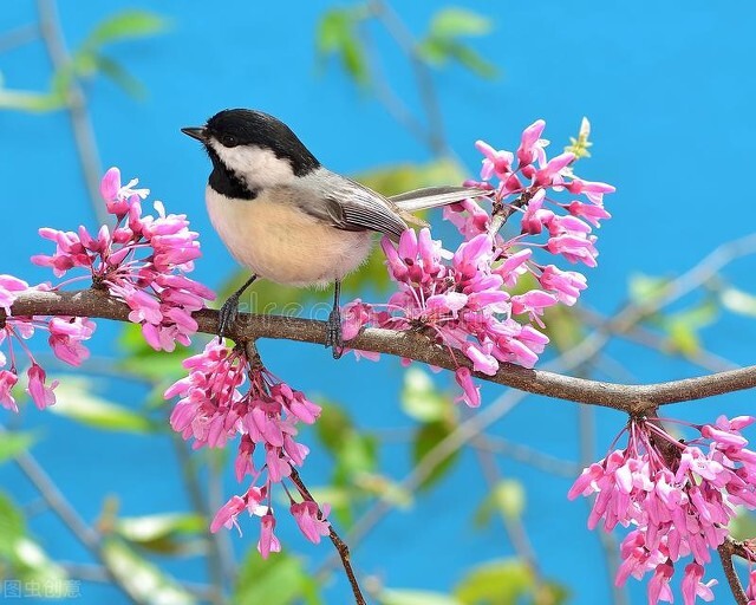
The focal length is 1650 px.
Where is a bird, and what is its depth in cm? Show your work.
Pixel: (297, 208)
Edge pixels: (181, 130), (398, 239)
Span in pixels = √((398 - 181)² + (239 - 130)²) = 243 px
True span ≈ 6.6 cm
Depth = focal length × true span / span in pixels = 1650 × 6.6 / 243 = 44.8 cm
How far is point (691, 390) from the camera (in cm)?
38.0
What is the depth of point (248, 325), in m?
0.391
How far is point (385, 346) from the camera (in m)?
0.394
